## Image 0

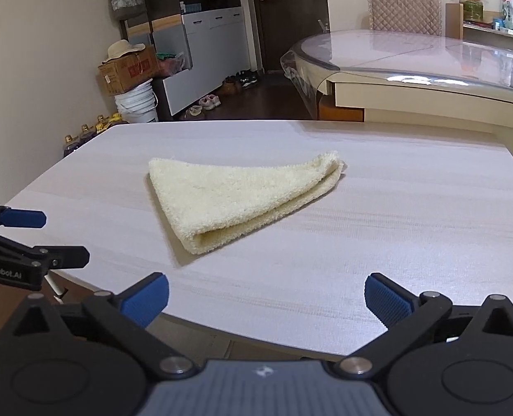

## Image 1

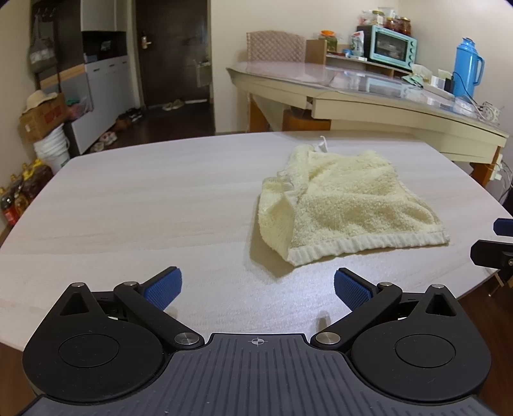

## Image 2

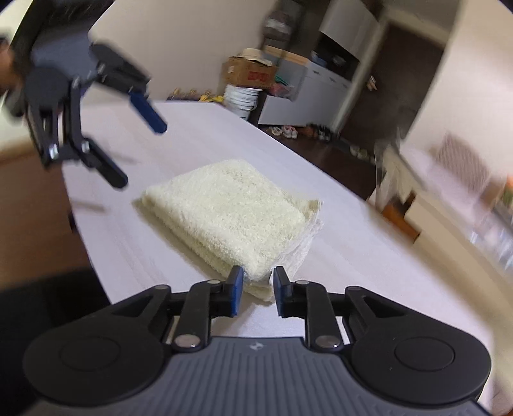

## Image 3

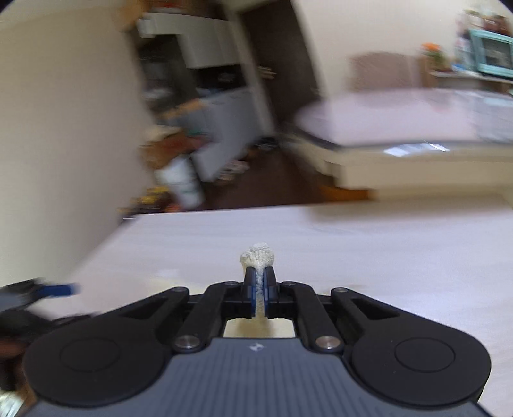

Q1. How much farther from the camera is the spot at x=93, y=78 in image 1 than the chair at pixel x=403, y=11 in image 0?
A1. 364 mm

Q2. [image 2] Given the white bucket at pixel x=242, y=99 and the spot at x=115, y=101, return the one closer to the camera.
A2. the spot at x=115, y=101

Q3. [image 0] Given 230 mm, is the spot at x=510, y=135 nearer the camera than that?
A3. no

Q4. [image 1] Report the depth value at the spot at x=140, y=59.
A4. 2543 mm

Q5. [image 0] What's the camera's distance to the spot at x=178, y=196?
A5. 317 mm

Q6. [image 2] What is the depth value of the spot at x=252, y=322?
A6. 153 mm

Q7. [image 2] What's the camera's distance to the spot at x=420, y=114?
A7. 1346 mm

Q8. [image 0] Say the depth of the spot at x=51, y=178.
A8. 476 mm

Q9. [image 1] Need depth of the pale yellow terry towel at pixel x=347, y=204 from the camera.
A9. 224 mm

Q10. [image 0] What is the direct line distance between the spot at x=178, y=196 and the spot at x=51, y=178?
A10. 341 mm

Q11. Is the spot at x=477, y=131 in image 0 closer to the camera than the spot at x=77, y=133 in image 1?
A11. yes

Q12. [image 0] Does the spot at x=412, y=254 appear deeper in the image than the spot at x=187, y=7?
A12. no

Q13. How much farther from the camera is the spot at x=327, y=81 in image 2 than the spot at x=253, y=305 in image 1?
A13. 2262 mm

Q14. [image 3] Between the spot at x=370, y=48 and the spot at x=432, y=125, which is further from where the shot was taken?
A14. the spot at x=370, y=48

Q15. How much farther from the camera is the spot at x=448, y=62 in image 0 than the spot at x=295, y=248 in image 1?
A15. 253 mm

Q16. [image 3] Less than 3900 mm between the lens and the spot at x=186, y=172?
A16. yes

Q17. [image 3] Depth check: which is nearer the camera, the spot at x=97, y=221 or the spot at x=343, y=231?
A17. the spot at x=343, y=231

